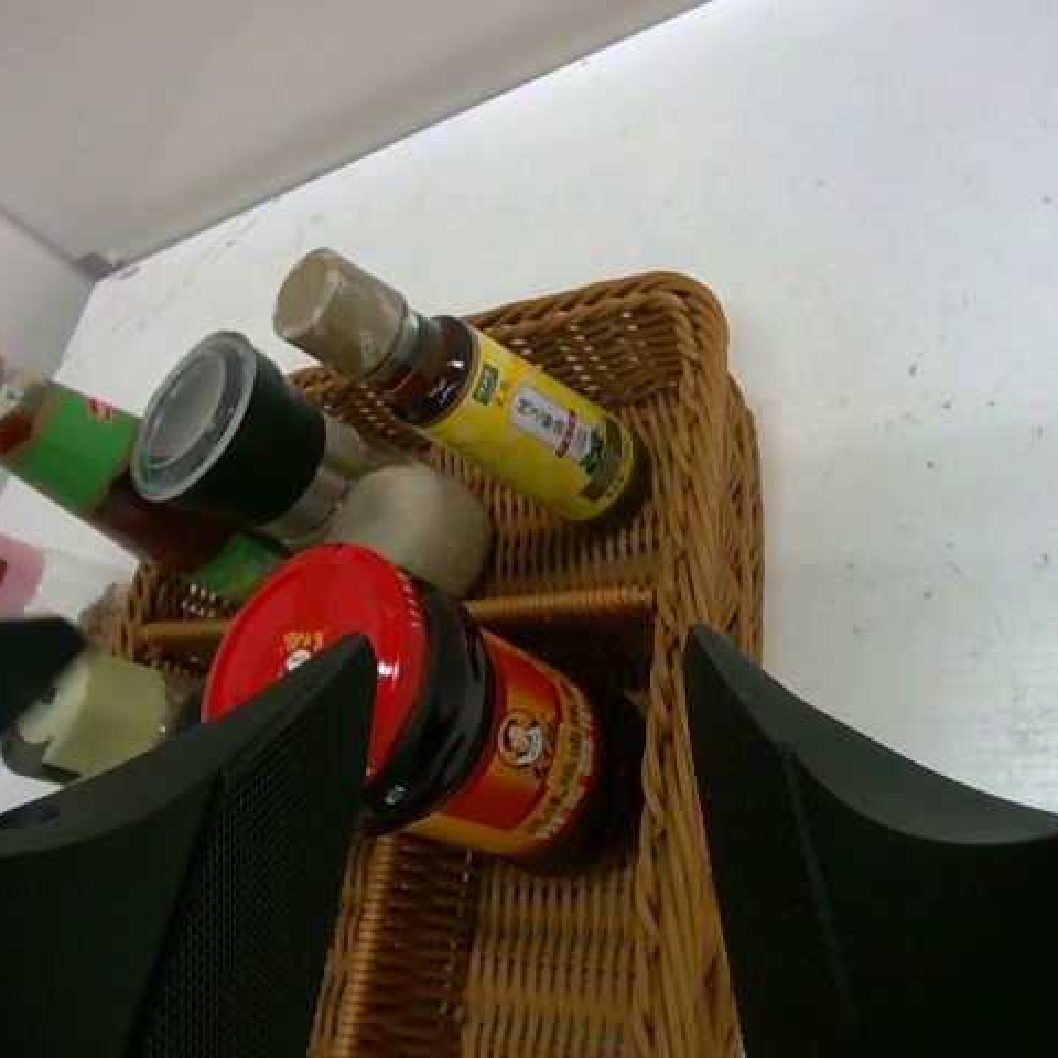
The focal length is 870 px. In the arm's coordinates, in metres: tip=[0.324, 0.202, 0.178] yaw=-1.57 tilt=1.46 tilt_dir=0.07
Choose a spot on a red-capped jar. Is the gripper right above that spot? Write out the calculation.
Red-capped jar: pixel (497, 759)
Where the gripper would land: (817, 833)
Error right in the picture ≈ -0.048 m
Error up in the picture ≈ 0.006 m
Picture right, in the arm's axes = (cos(yaw), sin(yaw)) = (cos(-1.57), sin(-1.57)) = (0.001, -1.000)
Picture up, in the arm's axes = (-sin(yaw), cos(yaw)) = (1.000, 0.001)
Move = error right × picture right + error up × picture up = -0.048 × (0.001, -1.000) + 0.006 × (1.000, 0.001) = (0.006, 0.048) m
Target = tip + move = (0.324, 0.202) + (0.006, 0.048) = (0.330, 0.250) m
Length of the move = √(0.006² + 0.048²) = 0.048 m
Lined up (within 0.02 m)? 0.048 ≥ 0.02, so no
